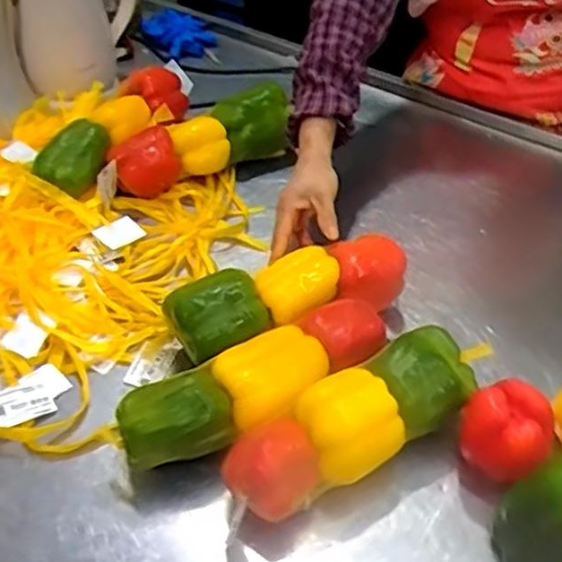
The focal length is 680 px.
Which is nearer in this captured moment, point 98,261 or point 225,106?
point 98,261

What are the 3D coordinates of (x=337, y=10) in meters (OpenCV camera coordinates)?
(0.069, -0.331, 0.837)

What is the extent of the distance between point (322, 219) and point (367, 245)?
0.204 feet

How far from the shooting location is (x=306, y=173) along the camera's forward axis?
0.764 meters

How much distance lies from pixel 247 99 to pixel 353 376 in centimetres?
49.3

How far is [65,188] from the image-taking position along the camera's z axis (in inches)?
34.50

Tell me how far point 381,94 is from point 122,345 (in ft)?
2.089

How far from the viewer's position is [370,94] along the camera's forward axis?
112.5cm

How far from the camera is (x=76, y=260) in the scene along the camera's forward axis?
0.812 metres

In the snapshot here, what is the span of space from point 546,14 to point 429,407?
0.631 meters

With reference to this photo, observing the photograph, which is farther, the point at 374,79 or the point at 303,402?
the point at 374,79

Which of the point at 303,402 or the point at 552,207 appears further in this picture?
the point at 552,207

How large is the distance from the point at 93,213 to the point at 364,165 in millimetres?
441

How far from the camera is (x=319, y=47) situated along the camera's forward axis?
0.839m

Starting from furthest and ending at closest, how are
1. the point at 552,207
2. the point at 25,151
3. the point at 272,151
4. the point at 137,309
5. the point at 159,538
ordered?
the point at 552,207 → the point at 272,151 → the point at 25,151 → the point at 137,309 → the point at 159,538

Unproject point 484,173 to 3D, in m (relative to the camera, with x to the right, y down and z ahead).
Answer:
(0.327, -0.173, 1.101)

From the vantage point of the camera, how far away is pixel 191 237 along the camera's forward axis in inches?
33.80

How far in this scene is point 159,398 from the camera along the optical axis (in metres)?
0.617

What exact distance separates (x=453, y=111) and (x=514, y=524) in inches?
27.89

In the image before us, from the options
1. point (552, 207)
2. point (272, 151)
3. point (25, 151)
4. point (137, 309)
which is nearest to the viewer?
point (137, 309)

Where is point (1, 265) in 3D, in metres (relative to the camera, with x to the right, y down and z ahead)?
(-0.321, -0.017, 0.776)

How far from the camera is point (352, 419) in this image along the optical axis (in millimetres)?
607

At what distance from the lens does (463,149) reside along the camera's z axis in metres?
1.085
